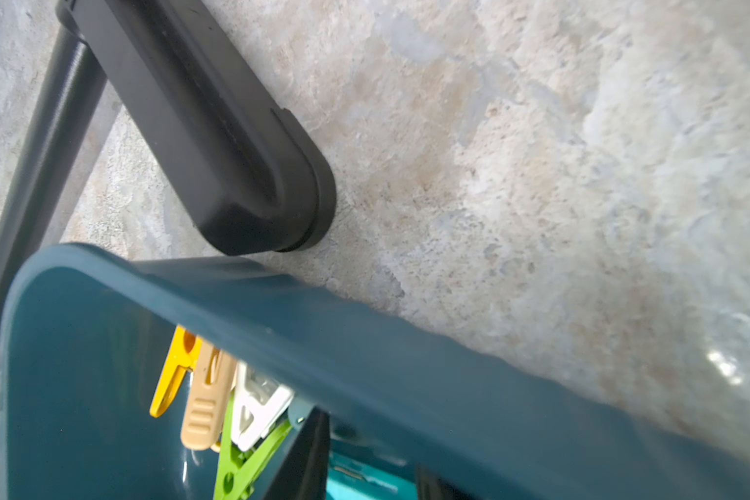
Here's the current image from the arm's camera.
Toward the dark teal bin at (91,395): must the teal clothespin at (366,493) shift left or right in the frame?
Left.
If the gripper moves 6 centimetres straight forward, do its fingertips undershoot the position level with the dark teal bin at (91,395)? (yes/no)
No.
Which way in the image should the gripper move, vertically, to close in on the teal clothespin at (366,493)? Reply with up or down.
Down.
